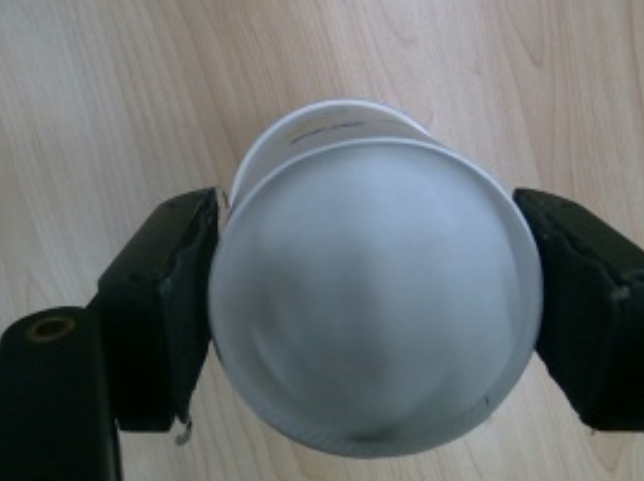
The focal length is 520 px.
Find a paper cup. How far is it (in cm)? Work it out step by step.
Pixel: (377, 269)
Edge pixels: (221, 243), (538, 327)
Apparent size = √((538 − 221)² + (327 − 243)²) = 328 px
Physical size ≈ 5.3 cm
Depth = focal length × physical size ÷ apparent size = 520 × 5.3 ÷ 328 = 8.4 cm
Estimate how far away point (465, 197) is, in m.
0.082
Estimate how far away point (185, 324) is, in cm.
7.7
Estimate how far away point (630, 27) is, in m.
0.261
